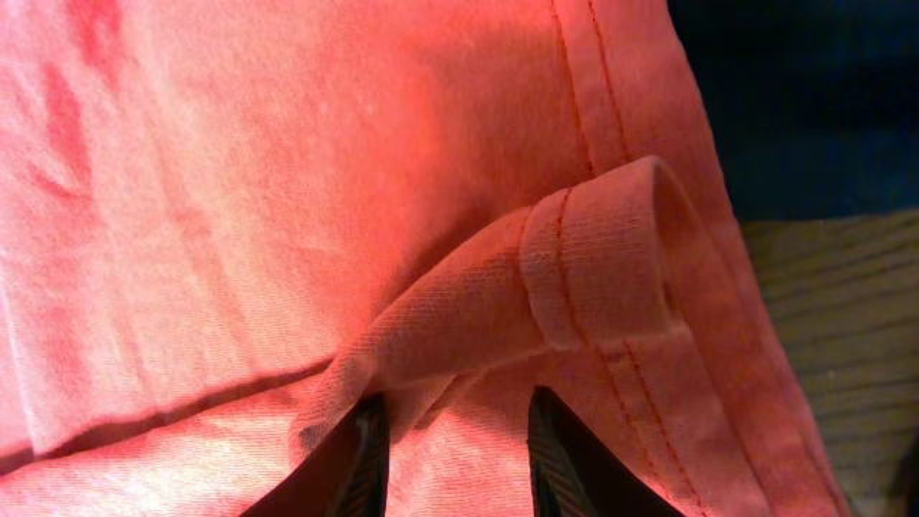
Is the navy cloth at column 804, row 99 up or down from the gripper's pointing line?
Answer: Up
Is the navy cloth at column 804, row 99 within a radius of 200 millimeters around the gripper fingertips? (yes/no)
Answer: Yes
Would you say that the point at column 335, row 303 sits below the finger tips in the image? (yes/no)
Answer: No
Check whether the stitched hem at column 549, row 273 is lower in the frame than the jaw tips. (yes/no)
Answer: No
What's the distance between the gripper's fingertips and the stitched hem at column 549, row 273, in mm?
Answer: 37 millimeters
